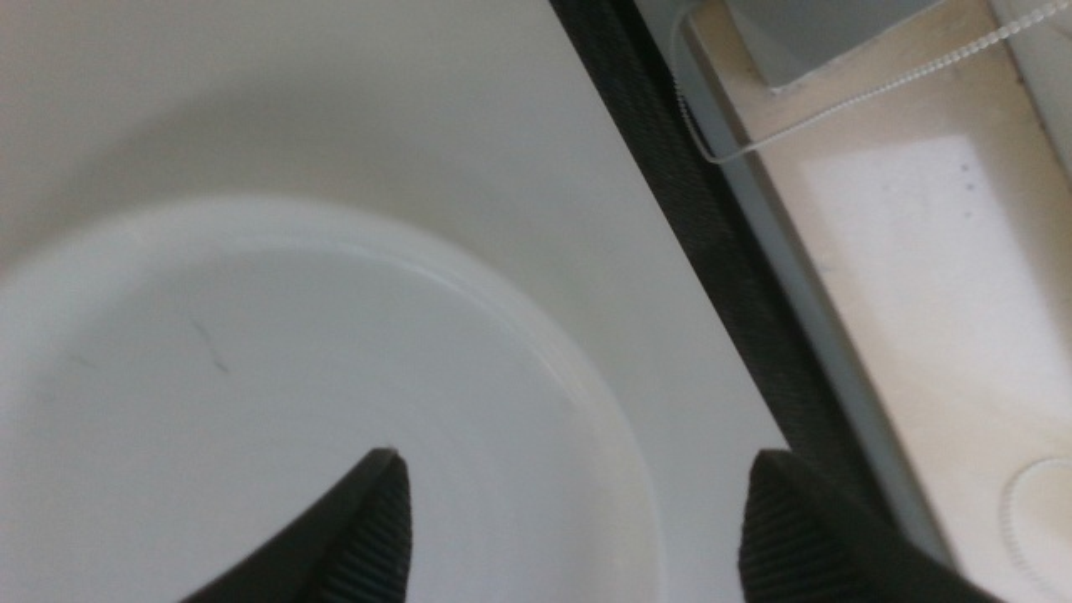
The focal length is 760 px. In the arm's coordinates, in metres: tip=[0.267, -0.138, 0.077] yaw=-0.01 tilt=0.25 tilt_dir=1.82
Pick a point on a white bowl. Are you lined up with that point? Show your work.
White bowl: at (252, 402)
Spot straight below the gripper: (581, 383)
Gap right in the picture ≈ -0.083 m
Gap up in the picture ≈ -0.004 m
Picture right, in the arm's axes = (cos(yaw), sin(yaw)) = (cos(-0.01), sin(-0.01)) = (1.000, -0.010)
Picture up, in the arm's axes = (-sin(yaw), cos(yaw)) = (0.010, 1.000)
Move = gap right × picture right + gap up × picture up = -0.083 × (1.000, -0.010) + (-0.004) × (0.010, 1.000) = (-0.083, -0.003) m
Goal = tip + move = (0.267, -0.138) + (-0.083, -0.003) = (0.184, -0.141) m
Distance to move = √((-0.083)² + (-0.003)²) = 0.083 m
Lined up (within 0.02 m)? 0.083 ≥ 0.02, so no
